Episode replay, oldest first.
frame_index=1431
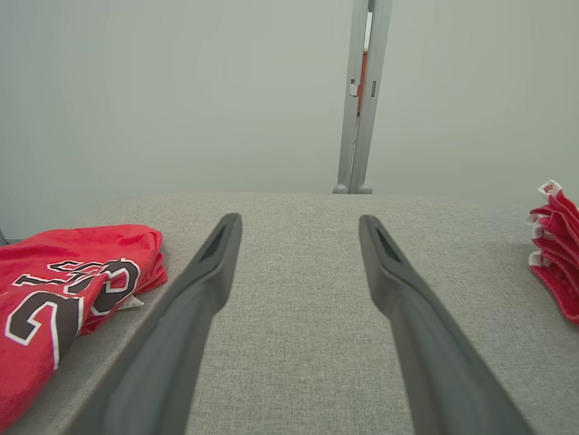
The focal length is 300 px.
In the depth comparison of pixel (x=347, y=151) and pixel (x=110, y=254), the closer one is pixel (x=110, y=254).
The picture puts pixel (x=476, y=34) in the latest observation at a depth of 61.0 centimetres.
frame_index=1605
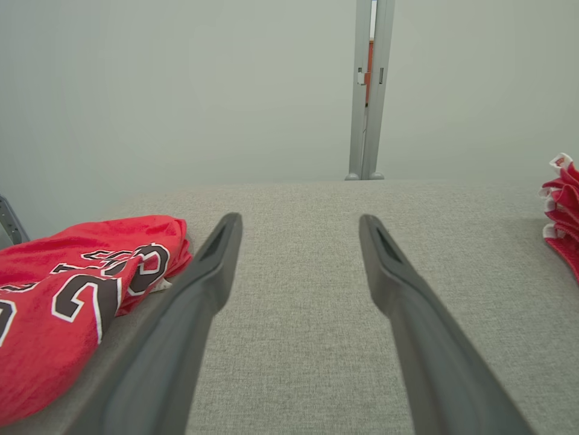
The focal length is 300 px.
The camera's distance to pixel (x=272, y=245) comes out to 32.0 centimetres.
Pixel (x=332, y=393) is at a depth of 19.4 centimetres.
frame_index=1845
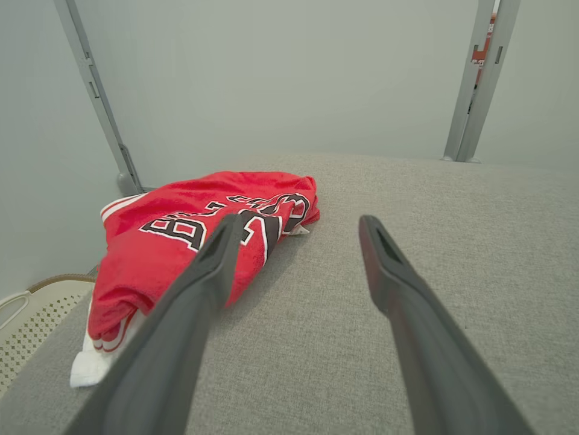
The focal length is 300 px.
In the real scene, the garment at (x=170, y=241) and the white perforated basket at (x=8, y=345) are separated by 55.7 centimetres, point to point.
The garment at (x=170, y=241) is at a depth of 22.8 centimetres.
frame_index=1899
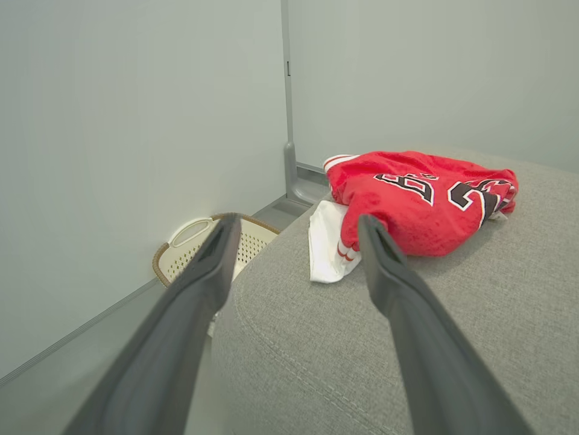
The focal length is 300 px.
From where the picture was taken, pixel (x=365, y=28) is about 78.8 centimetres away.
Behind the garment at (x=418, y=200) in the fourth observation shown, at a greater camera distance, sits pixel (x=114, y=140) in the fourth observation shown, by 23.4 centimetres.
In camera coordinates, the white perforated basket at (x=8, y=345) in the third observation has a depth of 52.2 centimetres.
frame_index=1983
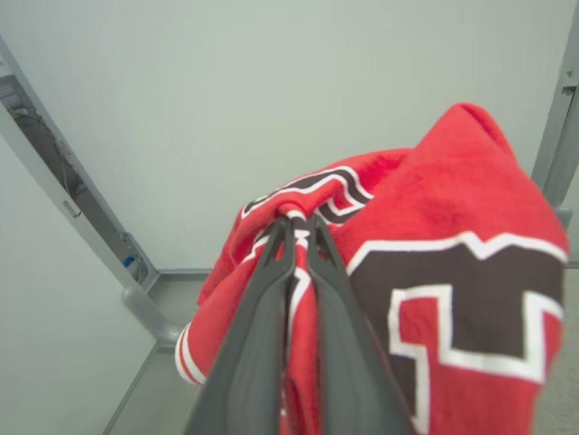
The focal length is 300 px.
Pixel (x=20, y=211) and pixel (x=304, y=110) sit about 48.8 centimetres from each other.
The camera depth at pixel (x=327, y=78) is 49.9 centimetres.
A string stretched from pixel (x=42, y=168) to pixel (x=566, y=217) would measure 94.8 centimetres.
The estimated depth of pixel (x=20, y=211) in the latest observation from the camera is 43.4 centimetres.
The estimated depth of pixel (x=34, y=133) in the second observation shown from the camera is 73.5 centimetres.
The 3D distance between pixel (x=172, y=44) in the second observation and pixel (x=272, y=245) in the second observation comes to 57.5 centimetres.
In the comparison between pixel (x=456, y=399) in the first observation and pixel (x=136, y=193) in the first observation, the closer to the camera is pixel (x=456, y=399) in the first observation.
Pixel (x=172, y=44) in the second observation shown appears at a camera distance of 63.5 centimetres.
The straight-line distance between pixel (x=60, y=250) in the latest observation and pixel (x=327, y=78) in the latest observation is 54.1 centimetres.
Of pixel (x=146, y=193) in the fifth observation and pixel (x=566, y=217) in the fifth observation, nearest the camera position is pixel (x=566, y=217) in the fifth observation.
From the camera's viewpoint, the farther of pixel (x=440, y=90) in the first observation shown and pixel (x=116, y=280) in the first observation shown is pixel (x=440, y=90) in the first observation shown.
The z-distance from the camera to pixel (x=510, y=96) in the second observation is 68.9 centimetres.
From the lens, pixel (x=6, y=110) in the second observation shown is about 70.0 centimetres away.
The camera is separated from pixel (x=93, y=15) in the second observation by 60.2 centimetres.
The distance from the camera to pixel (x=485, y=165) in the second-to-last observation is 44.6 centimetres.
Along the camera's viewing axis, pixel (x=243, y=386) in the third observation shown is 20.7 centimetres out.
